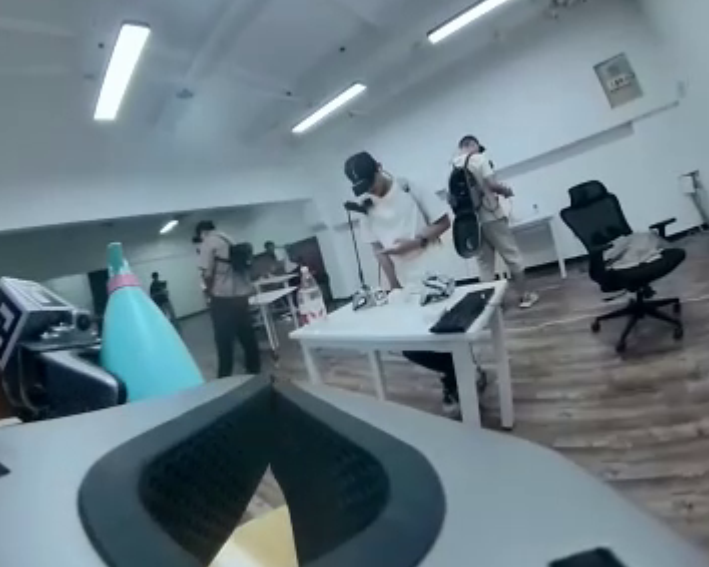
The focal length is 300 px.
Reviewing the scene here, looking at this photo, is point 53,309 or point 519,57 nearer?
point 53,309

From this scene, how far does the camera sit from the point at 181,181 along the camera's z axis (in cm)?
401.1

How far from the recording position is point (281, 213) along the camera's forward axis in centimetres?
643.9

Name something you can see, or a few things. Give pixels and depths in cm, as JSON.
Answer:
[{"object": "bottle", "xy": [143, 341], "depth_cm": 20.7}]

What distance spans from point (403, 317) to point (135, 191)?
13.547ft

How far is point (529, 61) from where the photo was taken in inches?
143.26

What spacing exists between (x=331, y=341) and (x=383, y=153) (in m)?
4.701

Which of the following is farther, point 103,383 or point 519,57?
point 519,57

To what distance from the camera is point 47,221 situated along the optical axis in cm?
249.9

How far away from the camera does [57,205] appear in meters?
2.588

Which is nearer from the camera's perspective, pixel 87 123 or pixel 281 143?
pixel 87 123

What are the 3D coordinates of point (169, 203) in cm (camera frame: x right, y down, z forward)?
(-277.5, -116.1, 387.2)

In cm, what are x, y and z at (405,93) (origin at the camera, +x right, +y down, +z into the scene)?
(104.6, -323.0, 472.9)

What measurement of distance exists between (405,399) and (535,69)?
4.681m

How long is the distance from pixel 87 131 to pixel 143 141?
874mm

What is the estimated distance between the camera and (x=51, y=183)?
2.484 metres

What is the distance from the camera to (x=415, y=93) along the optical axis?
4.644 metres

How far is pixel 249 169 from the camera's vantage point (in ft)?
16.496
